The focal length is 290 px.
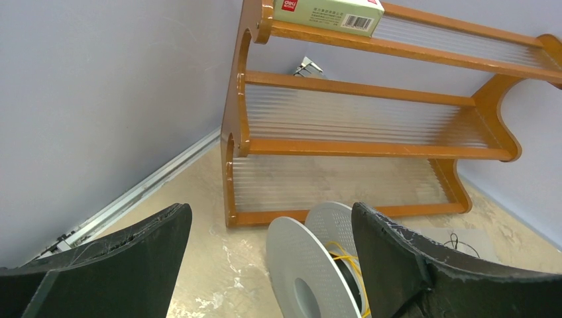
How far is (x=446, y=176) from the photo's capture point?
0.624m

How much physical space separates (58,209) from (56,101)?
169 mm

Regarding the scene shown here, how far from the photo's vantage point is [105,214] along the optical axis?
1.390ft

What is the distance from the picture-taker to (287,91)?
448mm

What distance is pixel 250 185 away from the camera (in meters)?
0.497

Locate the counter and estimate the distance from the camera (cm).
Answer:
(199,265), 40.4 cm

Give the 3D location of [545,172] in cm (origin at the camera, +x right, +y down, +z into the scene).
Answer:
(53.8, 2.2, 58.1)

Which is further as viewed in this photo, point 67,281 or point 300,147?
point 300,147

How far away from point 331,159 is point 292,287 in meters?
0.298

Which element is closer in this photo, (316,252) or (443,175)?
(316,252)

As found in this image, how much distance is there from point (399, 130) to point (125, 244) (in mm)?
545

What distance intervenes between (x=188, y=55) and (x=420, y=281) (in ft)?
1.339

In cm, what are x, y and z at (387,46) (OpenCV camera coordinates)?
(10.9, -12.3, 30.3)

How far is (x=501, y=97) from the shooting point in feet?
1.696

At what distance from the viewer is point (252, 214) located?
1.459 feet

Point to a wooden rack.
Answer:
(371,95)

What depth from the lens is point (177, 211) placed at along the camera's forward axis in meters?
0.129

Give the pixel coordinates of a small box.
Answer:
(328,12)

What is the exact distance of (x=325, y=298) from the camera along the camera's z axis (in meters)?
0.273

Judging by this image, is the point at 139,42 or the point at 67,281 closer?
the point at 67,281
